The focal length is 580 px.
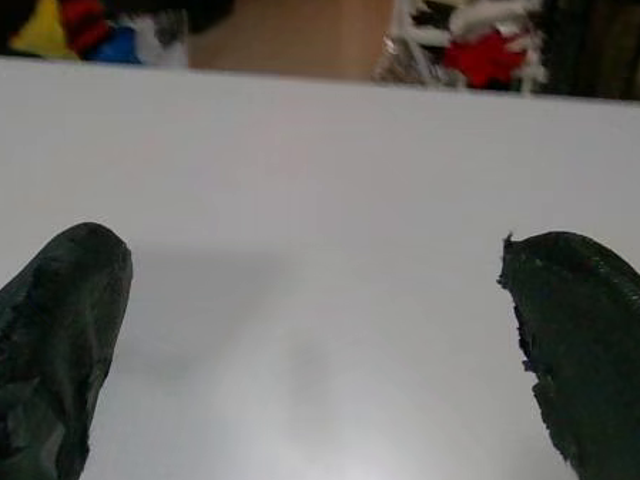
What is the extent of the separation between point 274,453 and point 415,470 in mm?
55

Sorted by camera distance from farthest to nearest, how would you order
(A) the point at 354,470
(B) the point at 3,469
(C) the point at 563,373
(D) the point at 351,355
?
1. (D) the point at 351,355
2. (A) the point at 354,470
3. (C) the point at 563,373
4. (B) the point at 3,469

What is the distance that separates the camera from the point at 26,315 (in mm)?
67

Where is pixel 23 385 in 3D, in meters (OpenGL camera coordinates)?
(-0.032, -0.016, -0.062)

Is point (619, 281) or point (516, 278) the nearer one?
point (619, 281)

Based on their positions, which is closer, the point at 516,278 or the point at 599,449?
the point at 599,449

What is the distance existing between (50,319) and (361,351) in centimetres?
21.7

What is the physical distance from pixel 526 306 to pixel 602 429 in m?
0.02

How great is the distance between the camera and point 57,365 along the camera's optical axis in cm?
6.8

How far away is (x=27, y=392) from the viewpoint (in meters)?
0.06

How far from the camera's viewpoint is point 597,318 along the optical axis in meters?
0.08

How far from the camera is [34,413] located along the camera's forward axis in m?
0.06

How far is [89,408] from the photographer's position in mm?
77

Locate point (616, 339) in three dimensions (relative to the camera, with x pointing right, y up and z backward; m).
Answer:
(0.036, -0.012, -0.074)

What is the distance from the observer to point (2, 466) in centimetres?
6.0

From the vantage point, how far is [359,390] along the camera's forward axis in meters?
0.26

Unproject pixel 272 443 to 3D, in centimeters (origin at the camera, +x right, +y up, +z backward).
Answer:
(-1.9, -8.2, -23.8)

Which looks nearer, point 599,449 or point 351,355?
point 599,449

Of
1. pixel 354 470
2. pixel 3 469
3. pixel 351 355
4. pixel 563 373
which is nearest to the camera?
pixel 3 469

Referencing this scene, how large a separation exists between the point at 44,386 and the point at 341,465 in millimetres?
184

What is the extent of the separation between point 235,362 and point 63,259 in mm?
200

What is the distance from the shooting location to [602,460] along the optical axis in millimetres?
79
